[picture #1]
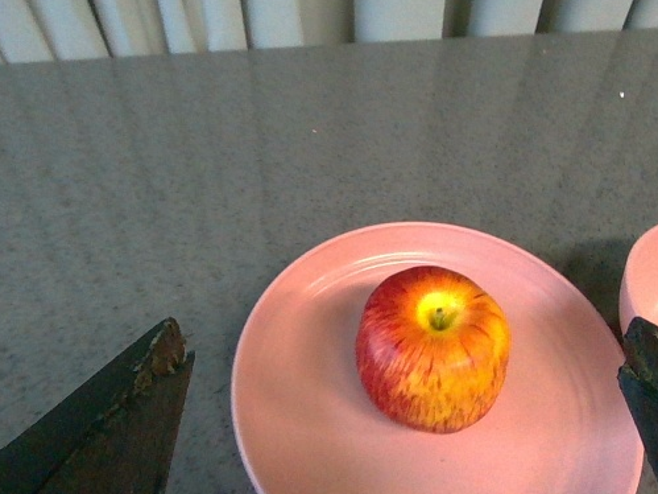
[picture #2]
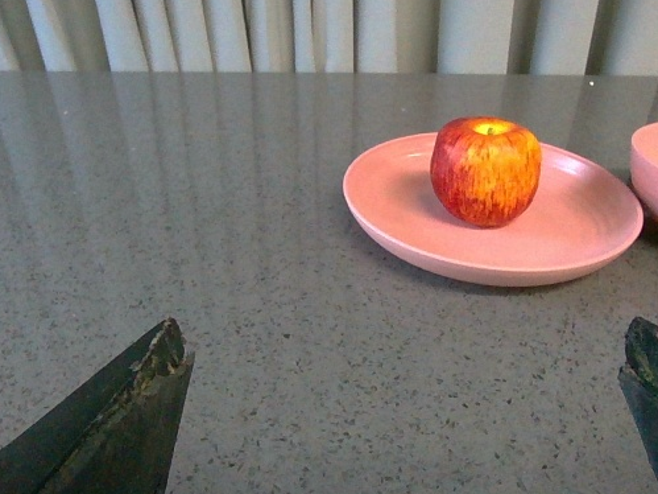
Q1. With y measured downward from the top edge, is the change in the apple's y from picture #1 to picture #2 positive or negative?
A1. negative

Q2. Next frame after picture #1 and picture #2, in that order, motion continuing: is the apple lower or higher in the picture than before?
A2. higher

